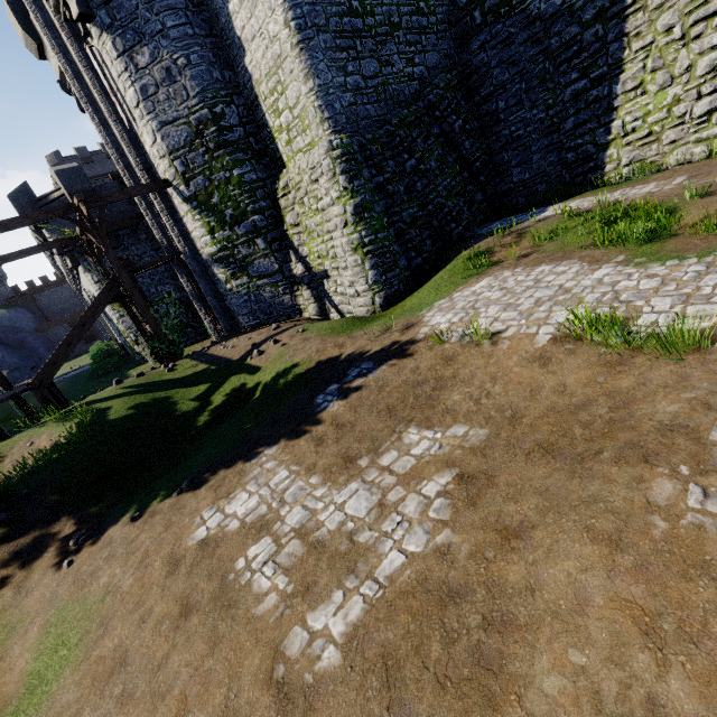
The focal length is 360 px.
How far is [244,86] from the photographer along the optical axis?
45.3 feet

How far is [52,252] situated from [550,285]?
119 feet

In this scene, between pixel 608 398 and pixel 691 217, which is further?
pixel 691 217

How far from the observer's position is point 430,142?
1370 centimetres

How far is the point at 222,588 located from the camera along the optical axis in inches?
174

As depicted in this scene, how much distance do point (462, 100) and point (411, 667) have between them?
17.9 m

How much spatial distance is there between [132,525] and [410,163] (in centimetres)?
1359

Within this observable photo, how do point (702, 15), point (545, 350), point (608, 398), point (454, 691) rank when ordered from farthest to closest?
1. point (702, 15)
2. point (545, 350)
3. point (608, 398)
4. point (454, 691)

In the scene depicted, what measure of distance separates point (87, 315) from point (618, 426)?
17.9m

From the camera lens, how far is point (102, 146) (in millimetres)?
47219

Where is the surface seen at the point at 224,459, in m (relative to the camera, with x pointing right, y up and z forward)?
(-2.74, -2.07, 7.33)

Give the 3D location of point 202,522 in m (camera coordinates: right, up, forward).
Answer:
(-2.50, -2.63, 5.74)

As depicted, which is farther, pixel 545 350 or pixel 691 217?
pixel 691 217

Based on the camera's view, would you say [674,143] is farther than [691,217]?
Yes

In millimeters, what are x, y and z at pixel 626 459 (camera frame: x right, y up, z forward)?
(2465, -931, 3293)

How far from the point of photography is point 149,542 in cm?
582

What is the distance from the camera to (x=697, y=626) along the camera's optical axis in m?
2.13

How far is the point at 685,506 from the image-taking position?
2.72 m

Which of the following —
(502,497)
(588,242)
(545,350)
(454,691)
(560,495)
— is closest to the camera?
(454,691)

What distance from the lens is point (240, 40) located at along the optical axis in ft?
41.7

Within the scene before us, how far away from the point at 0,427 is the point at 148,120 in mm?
12553

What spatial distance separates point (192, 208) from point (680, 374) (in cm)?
1676

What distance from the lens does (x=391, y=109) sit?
520 inches
